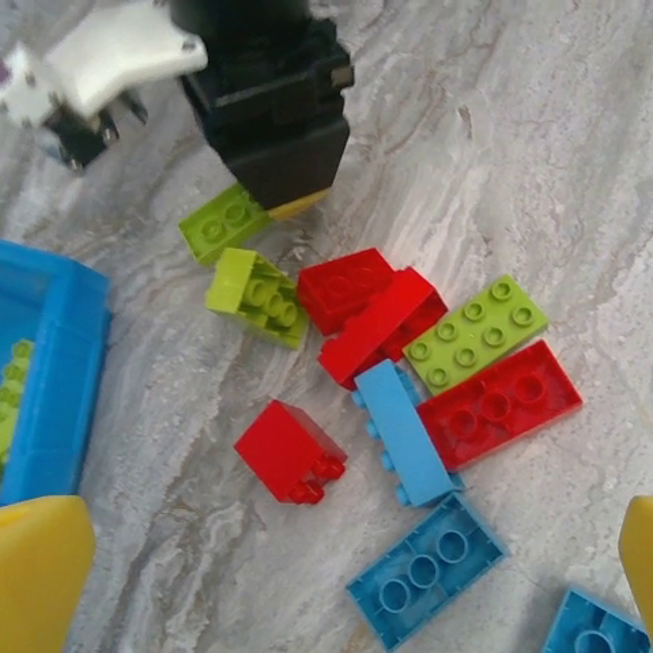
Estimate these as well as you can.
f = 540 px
Which direction, right or left, would a camera pan that heads toward the long blue brick at (587, 625)? -> right
If the robot kept only the right half of the image, would the long blue brick at (587, 625) still be visible? -> yes
Sweeping a ruler's edge bottom-to-top across the picture, which object does it meet first, the long blue brick at (587, 625) or the green brick at (501, 319)? -> the long blue brick
